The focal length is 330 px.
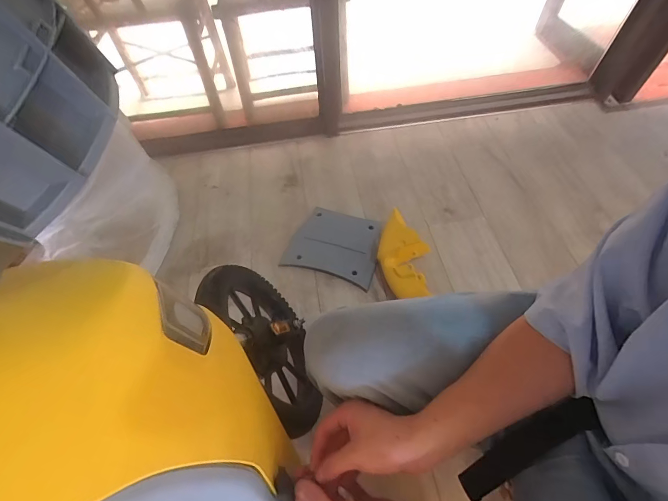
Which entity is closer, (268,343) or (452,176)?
(268,343)

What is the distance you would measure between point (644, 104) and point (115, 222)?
209.8cm

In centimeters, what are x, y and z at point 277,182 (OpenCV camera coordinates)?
(-21.5, -26.3, 126.9)

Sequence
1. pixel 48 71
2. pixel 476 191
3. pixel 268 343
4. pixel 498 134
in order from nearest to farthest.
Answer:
pixel 48 71 → pixel 268 343 → pixel 476 191 → pixel 498 134

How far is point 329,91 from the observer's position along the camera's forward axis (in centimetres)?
121.1

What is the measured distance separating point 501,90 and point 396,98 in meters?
0.457

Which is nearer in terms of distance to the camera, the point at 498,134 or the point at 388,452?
the point at 388,452

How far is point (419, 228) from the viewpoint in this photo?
113.4 centimetres

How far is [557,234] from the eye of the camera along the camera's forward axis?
1115 mm

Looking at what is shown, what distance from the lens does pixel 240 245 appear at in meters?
1.108

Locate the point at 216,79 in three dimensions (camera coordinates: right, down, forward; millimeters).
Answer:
(-556, -809, 1571)

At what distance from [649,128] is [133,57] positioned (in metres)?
2.091

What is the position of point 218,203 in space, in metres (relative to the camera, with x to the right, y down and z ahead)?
(-0.427, -0.172, 1.222)

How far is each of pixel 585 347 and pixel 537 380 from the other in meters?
0.057

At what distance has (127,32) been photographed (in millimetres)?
1243

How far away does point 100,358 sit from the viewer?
0.216m

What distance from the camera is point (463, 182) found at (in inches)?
48.68

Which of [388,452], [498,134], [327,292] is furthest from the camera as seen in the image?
[498,134]

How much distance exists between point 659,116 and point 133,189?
6.495 ft

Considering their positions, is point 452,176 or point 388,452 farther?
point 452,176

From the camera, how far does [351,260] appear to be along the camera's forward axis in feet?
3.409

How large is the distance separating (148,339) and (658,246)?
419 millimetres

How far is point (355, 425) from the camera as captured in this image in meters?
0.374
